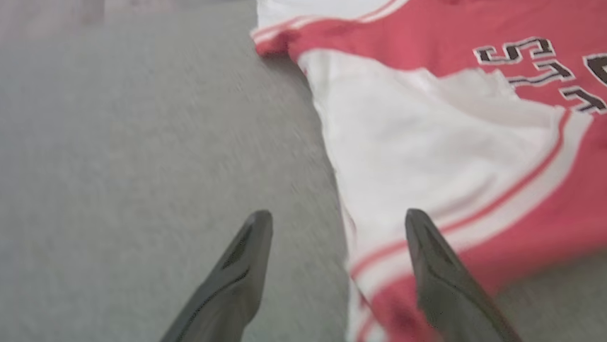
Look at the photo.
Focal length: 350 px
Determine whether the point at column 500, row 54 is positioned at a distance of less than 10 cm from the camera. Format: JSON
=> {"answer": false}
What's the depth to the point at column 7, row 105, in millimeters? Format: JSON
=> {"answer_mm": 213}
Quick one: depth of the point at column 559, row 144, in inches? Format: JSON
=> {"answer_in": 6.1}
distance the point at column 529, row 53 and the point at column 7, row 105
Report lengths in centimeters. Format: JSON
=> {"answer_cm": 32.9}
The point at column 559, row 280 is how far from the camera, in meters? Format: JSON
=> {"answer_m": 0.125}
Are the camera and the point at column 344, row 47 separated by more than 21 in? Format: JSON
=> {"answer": false}
